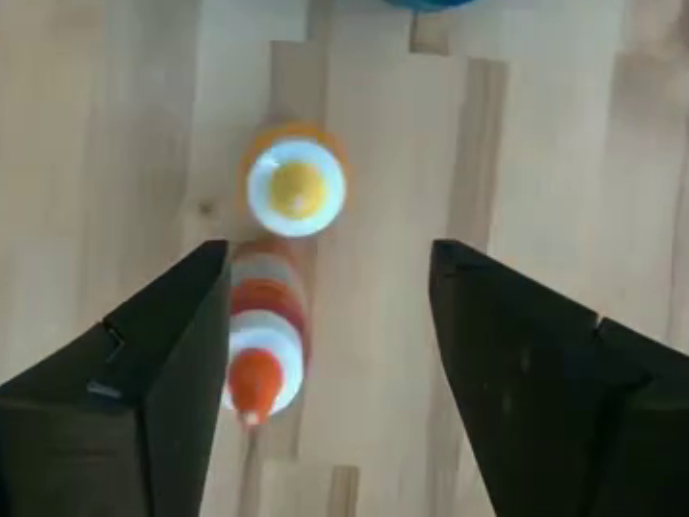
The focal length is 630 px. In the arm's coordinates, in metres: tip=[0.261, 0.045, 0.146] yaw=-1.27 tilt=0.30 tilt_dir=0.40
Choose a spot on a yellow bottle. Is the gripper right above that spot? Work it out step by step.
Yellow bottle: pixel (297, 185)
Spot straight below the gripper: (330, 225)
Error right in the image ~ -0.009 m
Error up in the image ~ 0.011 m
Image right, in the arm's axes = (cos(yaw), sin(yaw)) = (cos(-1.27), sin(-1.27)) = (0.296, -0.955)
Image up, in the arm's axes = (-sin(yaw), cos(yaw)) = (0.955, 0.296)
Move = error right * image right + error up * image up = -0.009 * (0.296, -0.955) + 0.011 * (0.955, 0.296) = (0.008, 0.012) m
New position = tip + move = (0.261, 0.045) + (0.008, 0.012) = (0.269, 0.057) m
Distance to move = sqrt(0.008**2 + 0.012**2) = 0.014 m
Lined up (within 0.02 m)? 0.014 < 0.02, so yes
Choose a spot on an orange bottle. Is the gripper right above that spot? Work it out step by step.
Orange bottle: pixel (264, 329)
Spot straight below the gripper: (330, 225)
Error right in the image ~ -0.018 m
Error up in the image ~ -0.030 m
Image right, in the arm's axes = (cos(yaw), sin(yaw)) = (cos(-1.27), sin(-1.27)) = (0.296, -0.955)
Image up, in the arm's axes = (-sin(yaw), cos(yaw)) = (0.955, 0.296)
Move = error right * image right + error up * image up = -0.018 * (0.296, -0.955) + (-0.030) * (0.955, 0.296) = (-0.034, 0.008) m
New position = tip + move = (0.261, 0.045) + (-0.034, 0.008) = (0.227, 0.053) m
Distance to move = sqrt((-0.034)**2 + 0.008**2) = 0.035 m
Lined up (within 0.02 m)? 0.035 >= 0.02, so no
